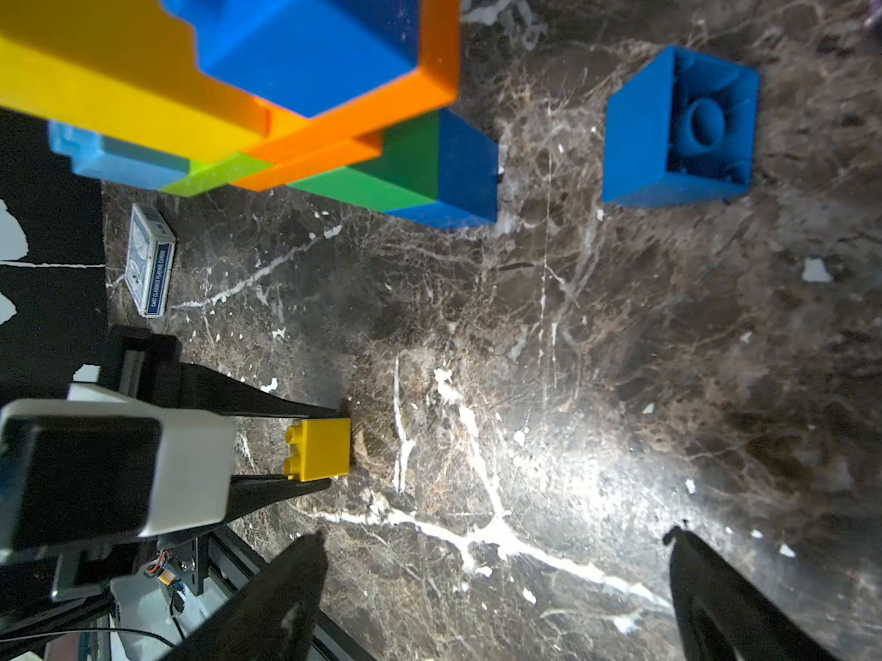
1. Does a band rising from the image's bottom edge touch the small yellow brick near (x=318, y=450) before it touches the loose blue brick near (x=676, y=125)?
yes
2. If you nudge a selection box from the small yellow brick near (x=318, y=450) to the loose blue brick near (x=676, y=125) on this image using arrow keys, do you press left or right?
right
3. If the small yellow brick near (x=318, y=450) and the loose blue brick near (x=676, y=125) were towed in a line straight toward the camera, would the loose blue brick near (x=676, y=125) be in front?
yes
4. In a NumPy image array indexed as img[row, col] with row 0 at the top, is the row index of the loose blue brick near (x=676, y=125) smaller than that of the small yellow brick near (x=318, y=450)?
yes
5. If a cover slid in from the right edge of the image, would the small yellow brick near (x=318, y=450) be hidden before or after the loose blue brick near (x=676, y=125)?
after
